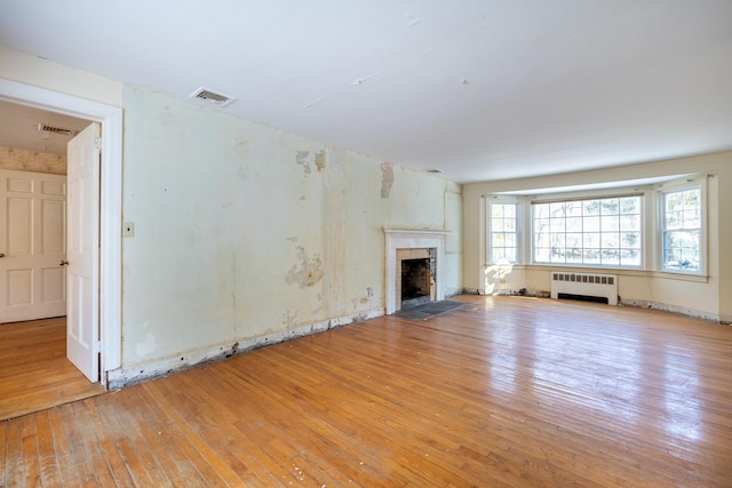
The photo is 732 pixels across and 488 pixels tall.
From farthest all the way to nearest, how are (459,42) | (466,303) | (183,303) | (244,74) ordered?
(466,303) → (183,303) → (244,74) → (459,42)

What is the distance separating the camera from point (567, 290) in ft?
21.3

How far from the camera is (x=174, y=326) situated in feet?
9.58

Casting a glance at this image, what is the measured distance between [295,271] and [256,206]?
890 mm

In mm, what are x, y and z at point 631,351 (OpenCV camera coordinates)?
(2827, 1143, 3496)

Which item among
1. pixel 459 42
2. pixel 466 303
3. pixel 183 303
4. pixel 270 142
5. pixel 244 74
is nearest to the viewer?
pixel 459 42

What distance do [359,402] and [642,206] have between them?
6.25 m

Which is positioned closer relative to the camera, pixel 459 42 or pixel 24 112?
pixel 459 42

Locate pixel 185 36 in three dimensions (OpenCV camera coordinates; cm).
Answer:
(-111, -128, 202)

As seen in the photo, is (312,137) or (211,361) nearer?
(211,361)

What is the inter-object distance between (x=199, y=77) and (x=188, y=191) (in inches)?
39.4

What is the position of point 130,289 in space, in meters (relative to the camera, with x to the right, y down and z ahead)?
(-1.92, 0.37, 2.68)

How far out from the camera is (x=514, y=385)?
2.67 meters

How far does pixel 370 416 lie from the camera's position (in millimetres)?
2217

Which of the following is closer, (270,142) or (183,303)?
(183,303)

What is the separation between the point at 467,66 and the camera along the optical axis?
2365mm

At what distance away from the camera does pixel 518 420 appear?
2166 mm

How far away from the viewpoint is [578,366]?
3092mm

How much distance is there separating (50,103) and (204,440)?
100 inches

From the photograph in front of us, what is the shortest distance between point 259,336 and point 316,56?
275cm

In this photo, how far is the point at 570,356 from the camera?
3.37 meters

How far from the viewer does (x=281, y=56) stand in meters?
2.25

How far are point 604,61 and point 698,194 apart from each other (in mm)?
4405
